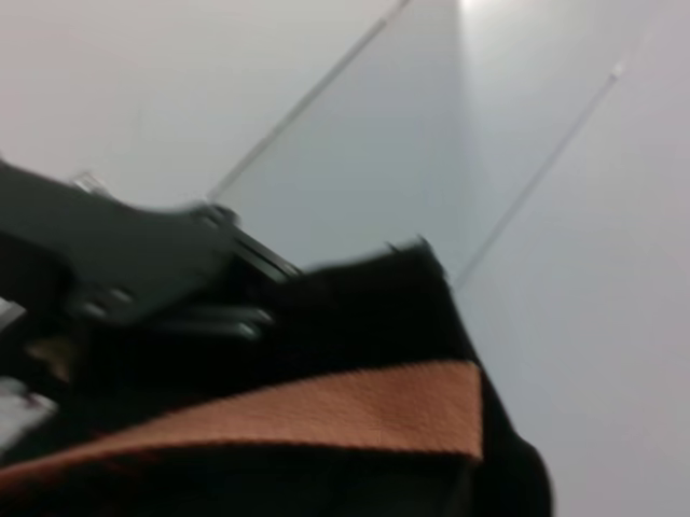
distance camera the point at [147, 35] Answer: About 757 mm from the camera.
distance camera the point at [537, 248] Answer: About 684 mm from the camera.
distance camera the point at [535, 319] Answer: About 636 mm from the camera.
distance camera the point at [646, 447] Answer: About 533 mm from the camera.
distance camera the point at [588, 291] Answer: About 636 mm from the camera.
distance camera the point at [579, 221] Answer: About 687 mm from the camera.
